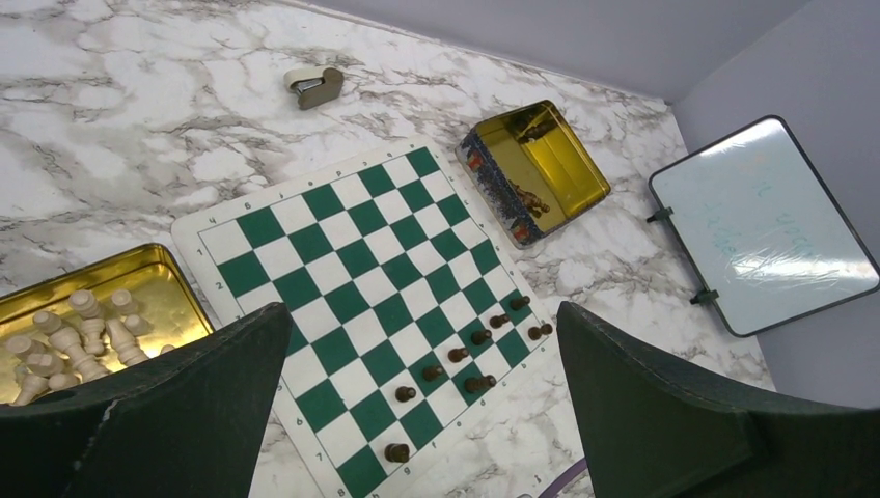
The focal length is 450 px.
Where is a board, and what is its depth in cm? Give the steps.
Position in the image: (358, 244)
Edges: (300, 177), (457, 441)
Span in the image = √((457 − 300)² + (441 − 177)²) = 307 px
Actual span ≈ 33.3 cm
Distance from the camera = focal length × actual span ÷ span in the image = 450 × 33.3 ÷ 307 = 48.8 cm
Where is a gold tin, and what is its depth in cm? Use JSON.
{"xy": [141, 270], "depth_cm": 39.7}
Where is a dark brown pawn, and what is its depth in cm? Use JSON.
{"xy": [395, 450], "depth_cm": 41.7}
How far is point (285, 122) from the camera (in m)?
0.52
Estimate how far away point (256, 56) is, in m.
0.53
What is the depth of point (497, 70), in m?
0.72
